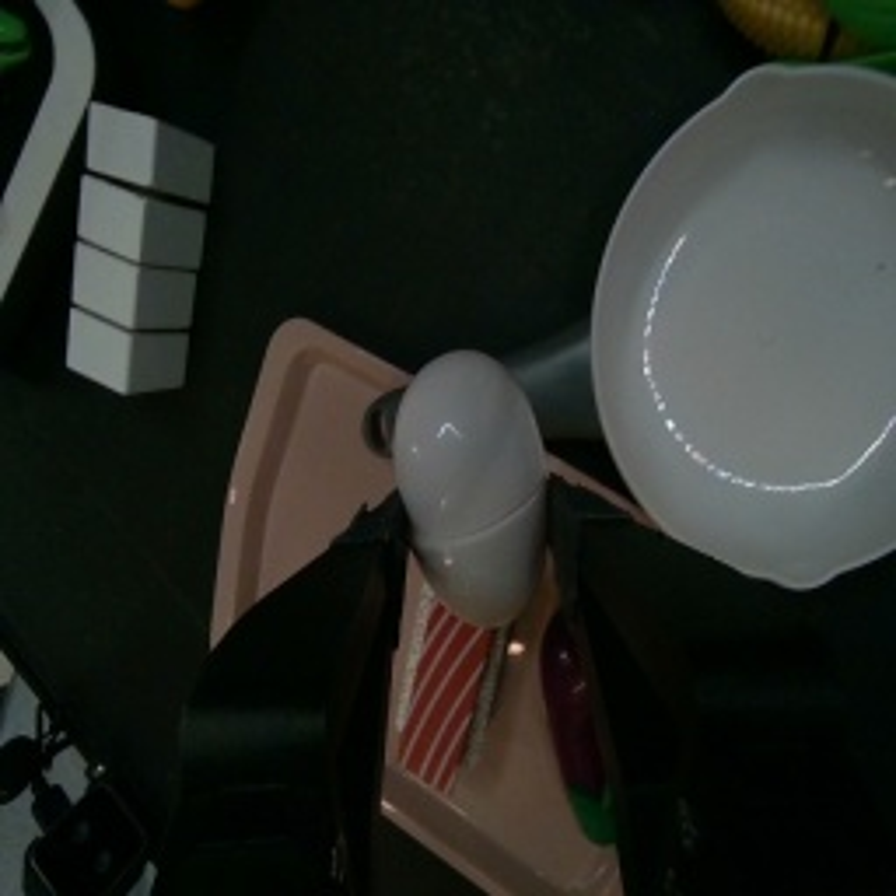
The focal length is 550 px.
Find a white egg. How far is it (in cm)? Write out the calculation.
Position in the image: (467, 467)
Edges: (406, 506), (548, 470)
Apparent size = √((548 − 406)² + (506 − 470)²) = 146 px
Actual size ≈ 3.4 cm
Distance from the camera = focal length × actual size ÷ apparent size = 550 × 3.4 ÷ 146 = 12.8 cm
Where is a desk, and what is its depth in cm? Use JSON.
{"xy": [281, 180], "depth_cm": 23.4}
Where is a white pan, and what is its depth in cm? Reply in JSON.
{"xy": [778, 313], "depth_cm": 17.2}
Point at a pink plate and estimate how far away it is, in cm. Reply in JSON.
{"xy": [292, 460], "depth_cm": 24.7}
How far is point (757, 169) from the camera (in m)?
0.166
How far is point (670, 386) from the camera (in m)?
0.185
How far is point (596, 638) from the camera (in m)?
0.118
